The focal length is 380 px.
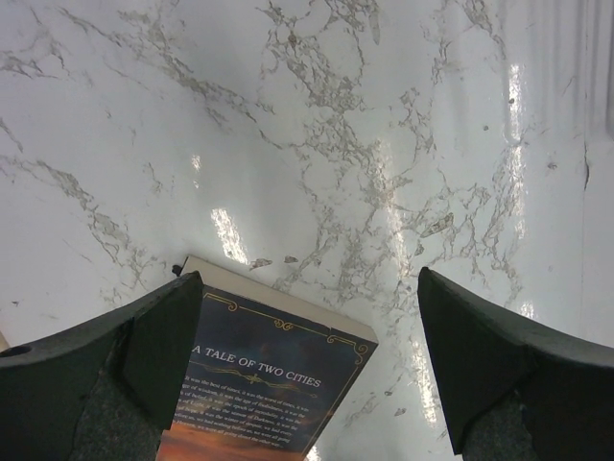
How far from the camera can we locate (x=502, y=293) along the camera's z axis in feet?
0.961

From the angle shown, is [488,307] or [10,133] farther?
[10,133]

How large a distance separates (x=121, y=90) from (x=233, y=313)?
0.146 meters

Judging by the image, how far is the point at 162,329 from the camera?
11.0 centimetres

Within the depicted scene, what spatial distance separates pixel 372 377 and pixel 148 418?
233 mm

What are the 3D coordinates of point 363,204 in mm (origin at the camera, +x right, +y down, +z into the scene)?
(34, -19, 252)

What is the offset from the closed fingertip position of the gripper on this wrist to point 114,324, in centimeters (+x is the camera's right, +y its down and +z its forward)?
(-4.6, 0.4, -5.9)

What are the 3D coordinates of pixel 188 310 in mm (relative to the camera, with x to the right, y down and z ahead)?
(-44, 28, 132)

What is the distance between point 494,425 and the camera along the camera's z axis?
87 millimetres

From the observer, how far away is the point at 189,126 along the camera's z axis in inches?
8.68

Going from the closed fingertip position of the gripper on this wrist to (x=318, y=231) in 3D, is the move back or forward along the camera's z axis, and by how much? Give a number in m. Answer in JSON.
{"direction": "forward", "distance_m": 0.105}

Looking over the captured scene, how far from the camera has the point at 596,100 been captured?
25.0 centimetres

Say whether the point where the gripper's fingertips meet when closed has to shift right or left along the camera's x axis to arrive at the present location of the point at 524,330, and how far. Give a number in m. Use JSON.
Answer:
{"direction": "right", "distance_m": 0.050}

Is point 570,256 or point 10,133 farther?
point 570,256

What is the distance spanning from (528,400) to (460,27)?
221 mm

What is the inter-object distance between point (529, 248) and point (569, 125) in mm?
90

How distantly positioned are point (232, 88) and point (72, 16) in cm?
8.7

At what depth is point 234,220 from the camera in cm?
24.3

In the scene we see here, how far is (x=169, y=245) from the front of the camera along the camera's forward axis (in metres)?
0.242

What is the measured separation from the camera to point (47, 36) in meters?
0.195

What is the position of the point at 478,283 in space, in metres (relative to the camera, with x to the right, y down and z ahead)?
(0.127, 0.040, 0.287)

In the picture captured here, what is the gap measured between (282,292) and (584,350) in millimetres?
208

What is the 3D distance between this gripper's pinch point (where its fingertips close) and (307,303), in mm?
125

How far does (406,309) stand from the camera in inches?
11.24

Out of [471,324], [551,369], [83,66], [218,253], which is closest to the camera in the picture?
[551,369]

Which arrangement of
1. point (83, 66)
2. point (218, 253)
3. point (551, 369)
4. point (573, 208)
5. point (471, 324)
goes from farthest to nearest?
point (573, 208)
point (218, 253)
point (83, 66)
point (471, 324)
point (551, 369)

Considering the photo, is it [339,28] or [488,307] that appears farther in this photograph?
[339,28]
